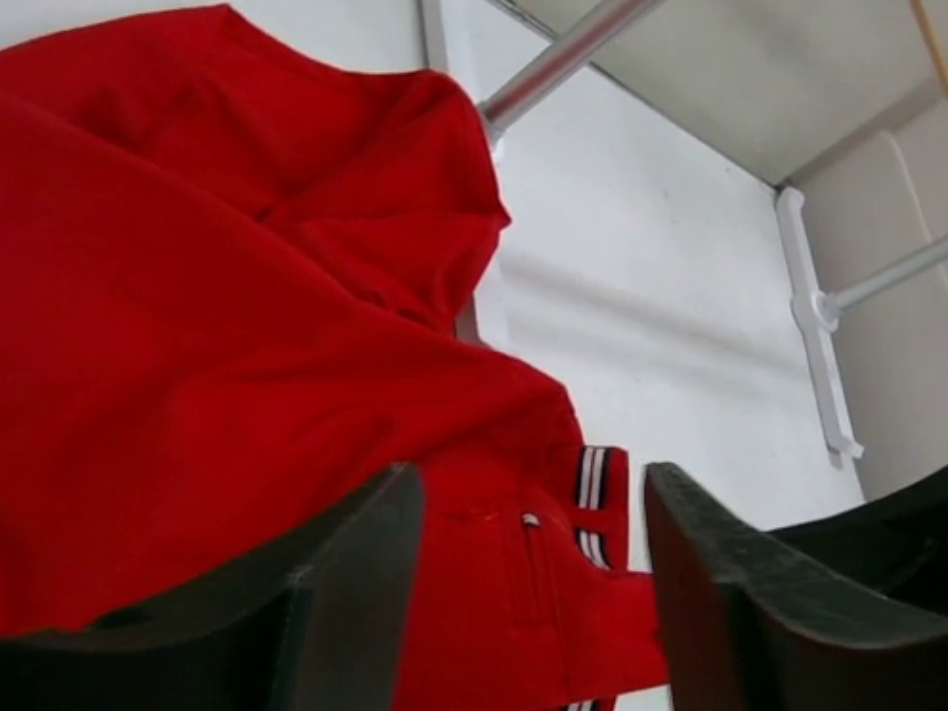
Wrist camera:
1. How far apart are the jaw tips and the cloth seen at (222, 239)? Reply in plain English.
The distance from the fingertips to the cloth seen at (222, 239) is 21.2 centimetres.
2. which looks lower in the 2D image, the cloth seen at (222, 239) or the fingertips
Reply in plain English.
In the 2D image, the fingertips appear lower than the cloth seen at (222, 239).
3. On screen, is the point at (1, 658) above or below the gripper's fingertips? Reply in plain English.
In the photo, the point at (1, 658) is below the gripper's fingertips.
